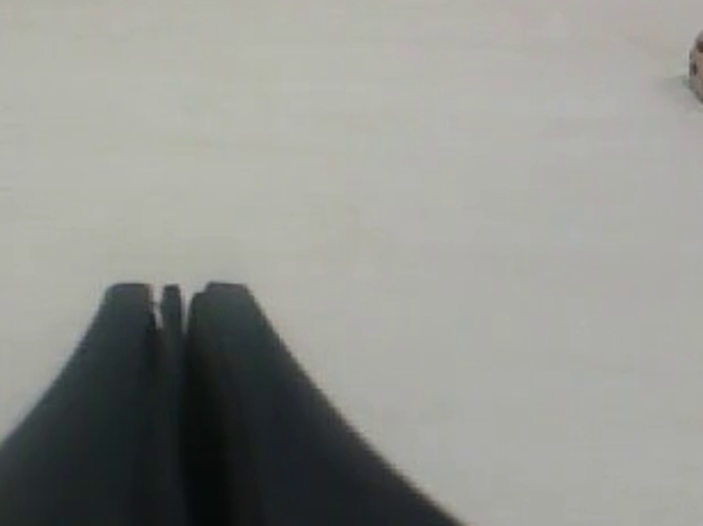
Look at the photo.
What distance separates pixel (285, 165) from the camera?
0.456 meters, roughly.
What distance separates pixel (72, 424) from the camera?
0.086 meters, roughly.
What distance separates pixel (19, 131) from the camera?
0.463 meters, roughly.
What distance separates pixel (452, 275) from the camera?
0.412 meters, roughly.
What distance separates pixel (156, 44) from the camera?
0.523 meters, roughly.
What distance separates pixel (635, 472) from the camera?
0.351 meters, roughly.
